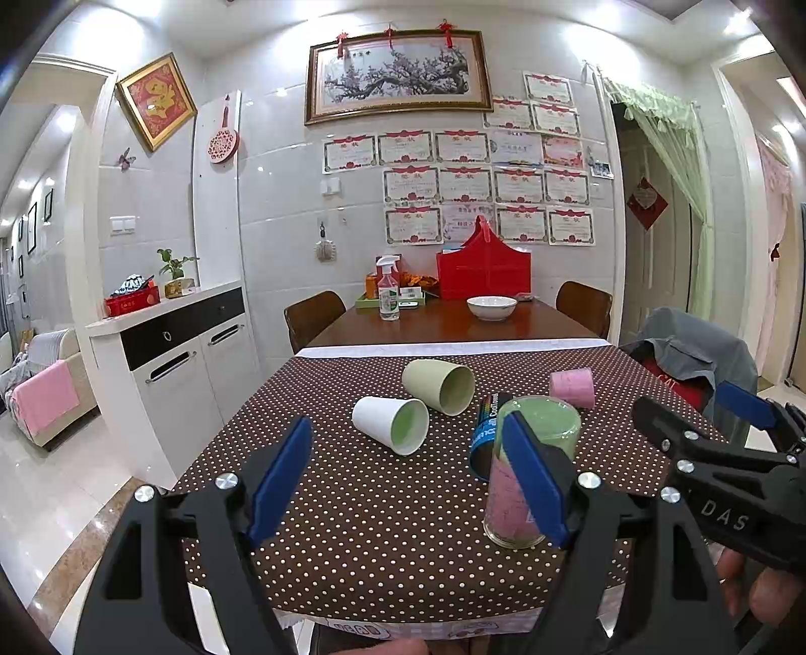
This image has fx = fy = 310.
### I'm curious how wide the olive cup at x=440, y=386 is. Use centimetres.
roughly 7.4 cm

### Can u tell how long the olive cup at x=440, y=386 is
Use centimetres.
My estimate is 12.0 cm.

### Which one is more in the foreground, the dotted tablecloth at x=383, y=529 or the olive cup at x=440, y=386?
Closer: the dotted tablecloth

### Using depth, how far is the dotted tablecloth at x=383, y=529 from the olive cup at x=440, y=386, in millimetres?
approx 221 mm

